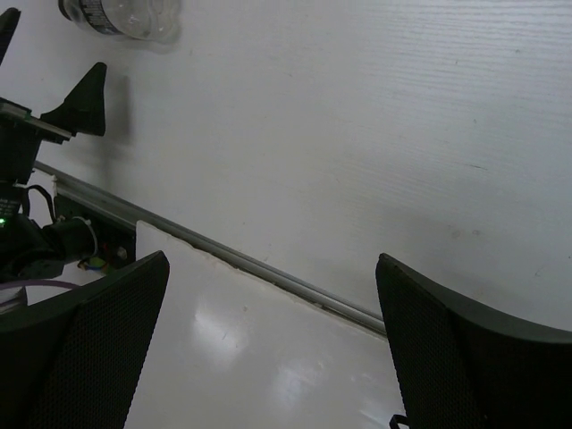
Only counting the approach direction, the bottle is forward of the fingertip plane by 31 centimetres.
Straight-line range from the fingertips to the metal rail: 44 centimetres.
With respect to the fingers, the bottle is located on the left.
